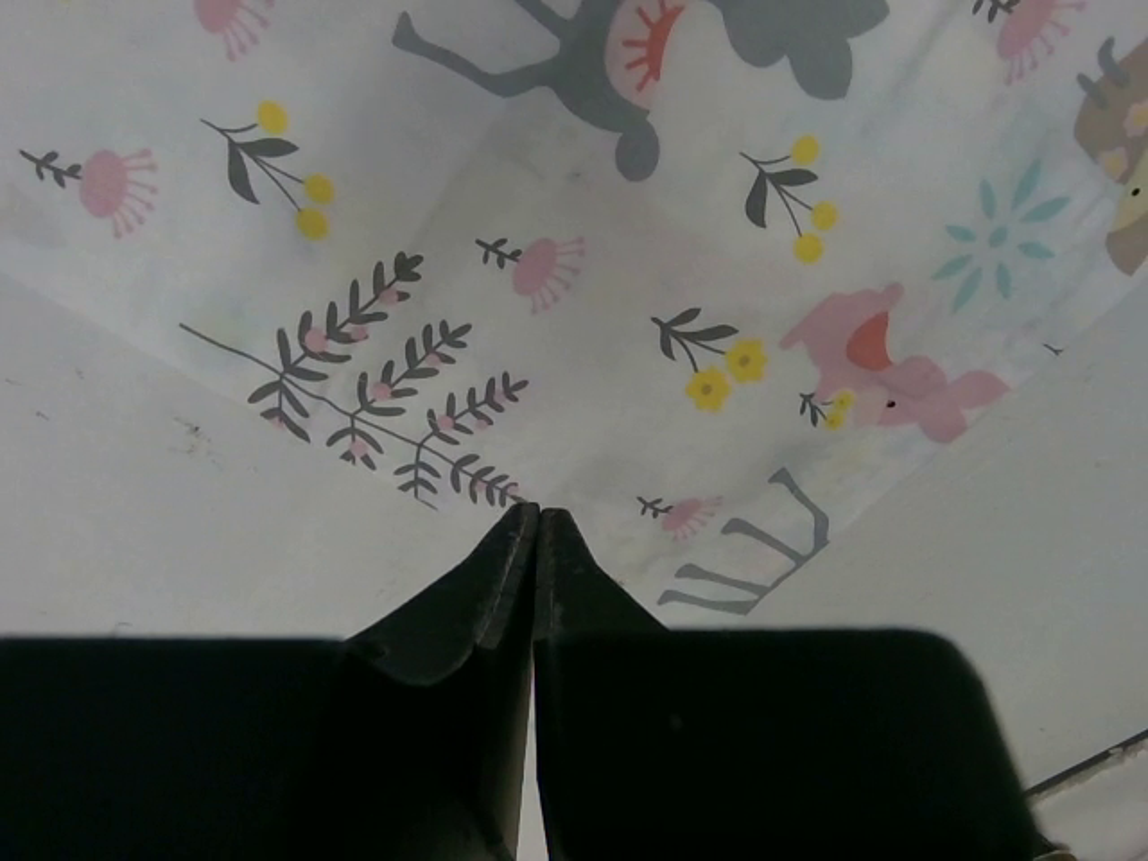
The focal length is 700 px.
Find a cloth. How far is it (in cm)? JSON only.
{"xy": [675, 269], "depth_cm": 19.4}
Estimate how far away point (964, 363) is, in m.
0.216
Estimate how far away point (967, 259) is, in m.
0.198
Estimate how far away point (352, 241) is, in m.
0.184
